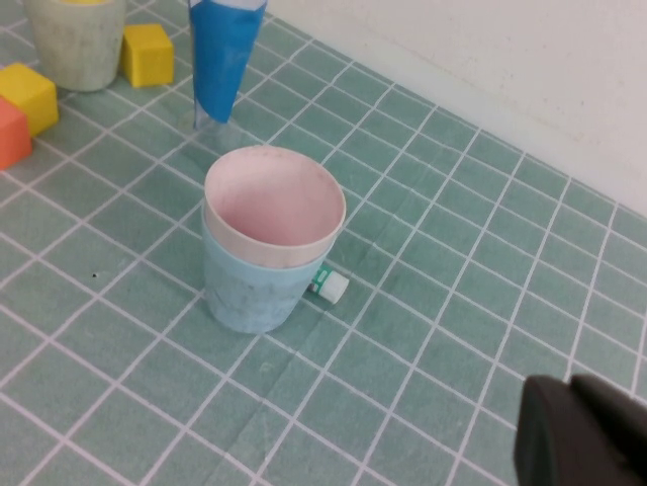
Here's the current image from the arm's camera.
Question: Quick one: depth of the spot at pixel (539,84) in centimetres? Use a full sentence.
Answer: From the lens, the spot at pixel (539,84) is about 58 cm away.

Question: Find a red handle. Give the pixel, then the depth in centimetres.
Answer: I can't tell, because I don't see any red handle.

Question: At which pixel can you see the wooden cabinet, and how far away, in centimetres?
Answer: I'd need a view that shows the wooden cabinet, and this one doesn't.

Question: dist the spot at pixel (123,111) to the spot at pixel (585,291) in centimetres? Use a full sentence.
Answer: The spot at pixel (585,291) lies at a distance from the spot at pixel (123,111) of about 41 cm.

